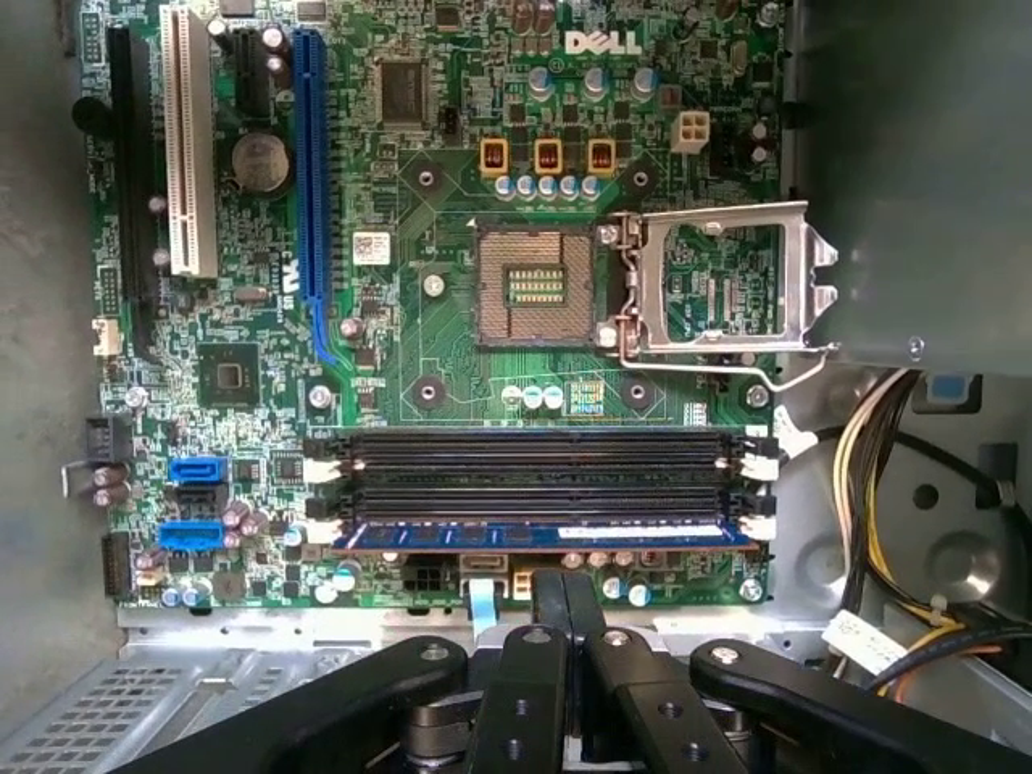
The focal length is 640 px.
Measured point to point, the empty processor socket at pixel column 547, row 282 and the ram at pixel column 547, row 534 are 0.086 m apart.
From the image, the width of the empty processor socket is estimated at 0.039 m.
